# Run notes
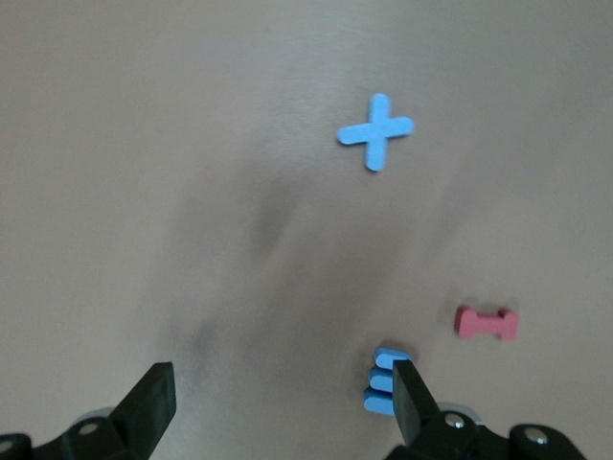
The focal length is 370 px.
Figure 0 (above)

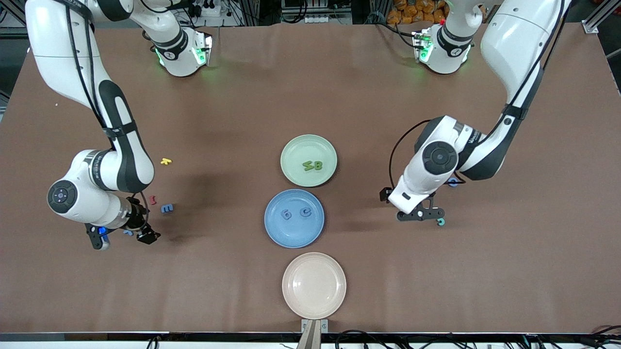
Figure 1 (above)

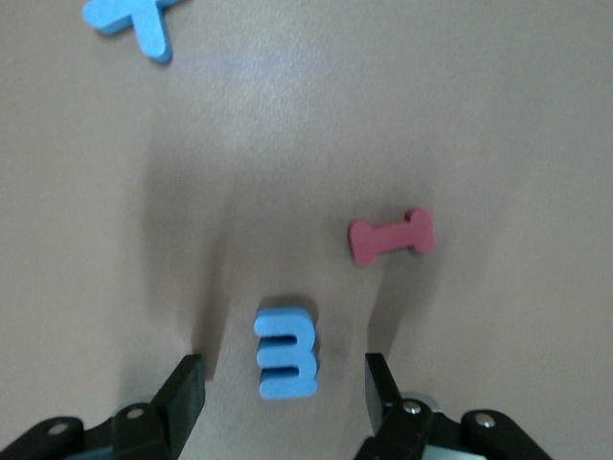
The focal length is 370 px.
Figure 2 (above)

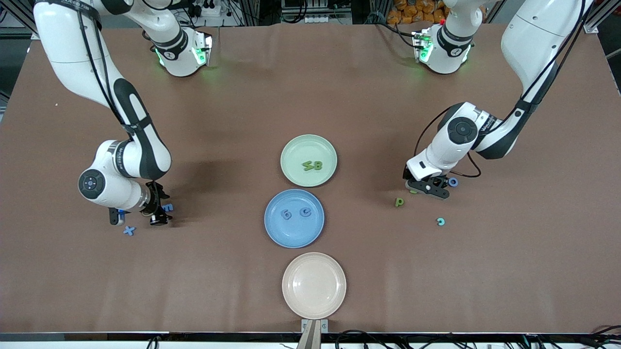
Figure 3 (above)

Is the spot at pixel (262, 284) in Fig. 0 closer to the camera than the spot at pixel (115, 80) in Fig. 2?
nope
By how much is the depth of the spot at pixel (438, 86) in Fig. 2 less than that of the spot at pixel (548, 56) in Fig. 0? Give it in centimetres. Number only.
4.5
